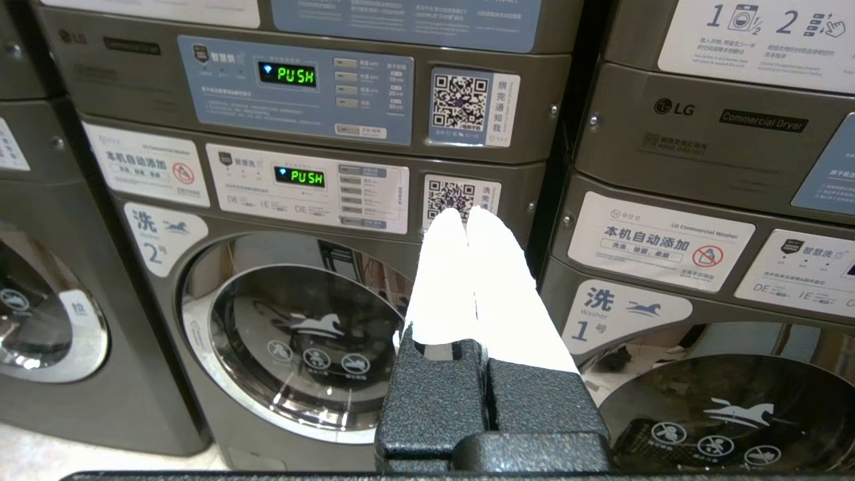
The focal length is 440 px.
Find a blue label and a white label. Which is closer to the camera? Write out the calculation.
Blue label: at (467, 24), depth ≈ 45.4 cm
White label: at (657, 244), depth ≈ 54.1 cm
Comparison: 45.4 < 54.1
Answer: blue label
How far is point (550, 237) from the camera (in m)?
0.63
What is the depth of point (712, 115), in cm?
44.3
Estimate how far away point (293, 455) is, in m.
1.04
